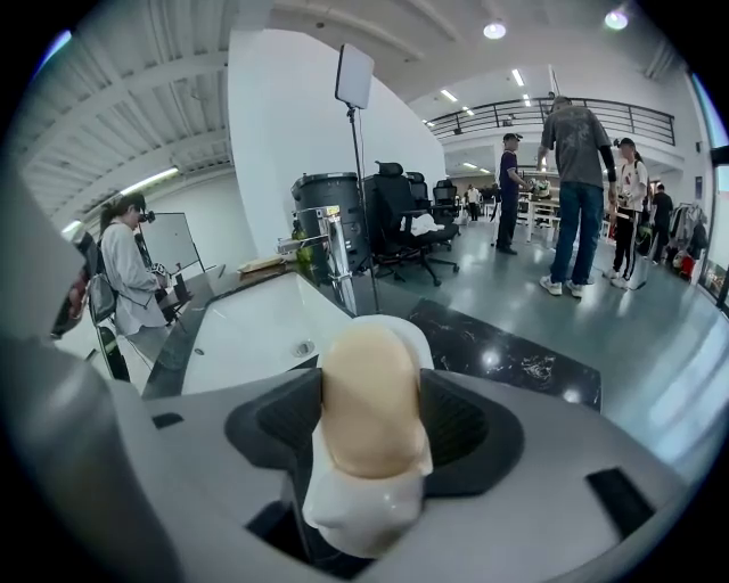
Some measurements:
depth check: the point at <320, 178> vs the counter located at <510, 351>, which is farther
the point at <320, 178>

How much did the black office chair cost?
Can't tell from the photo.

distance camera the point at <221, 193>
about 3.02 m

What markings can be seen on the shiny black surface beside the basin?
It has pale, marble-like streaks and speckles.

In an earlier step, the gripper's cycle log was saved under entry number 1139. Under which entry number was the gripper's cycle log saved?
Entry number 1139.

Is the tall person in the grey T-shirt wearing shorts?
No, that person is wearing long blue trousers.

